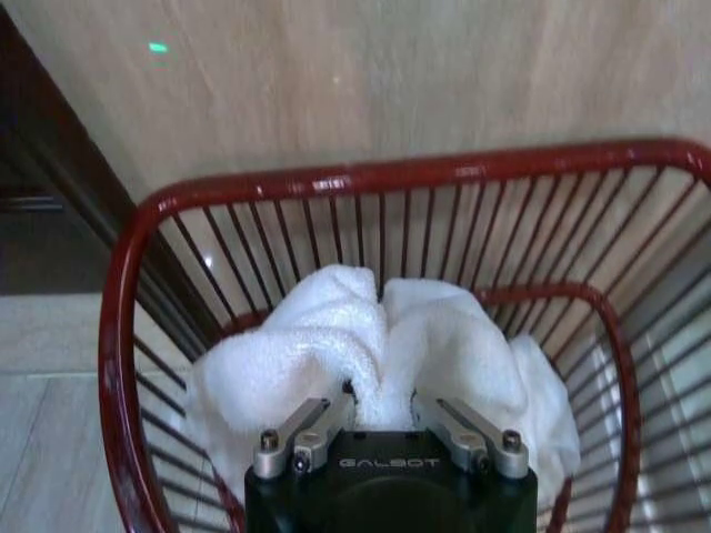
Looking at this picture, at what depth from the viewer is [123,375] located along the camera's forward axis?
0.215 meters

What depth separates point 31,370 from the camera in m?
0.801

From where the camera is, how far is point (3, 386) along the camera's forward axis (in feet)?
2.605

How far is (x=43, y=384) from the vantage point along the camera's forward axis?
79.2cm

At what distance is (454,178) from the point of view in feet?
0.802

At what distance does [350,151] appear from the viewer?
10.54 inches

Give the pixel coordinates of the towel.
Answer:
(383, 355)

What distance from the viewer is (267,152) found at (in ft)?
0.869

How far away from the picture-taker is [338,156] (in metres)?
0.267

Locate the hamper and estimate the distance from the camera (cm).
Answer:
[120, 333], 22.1 cm
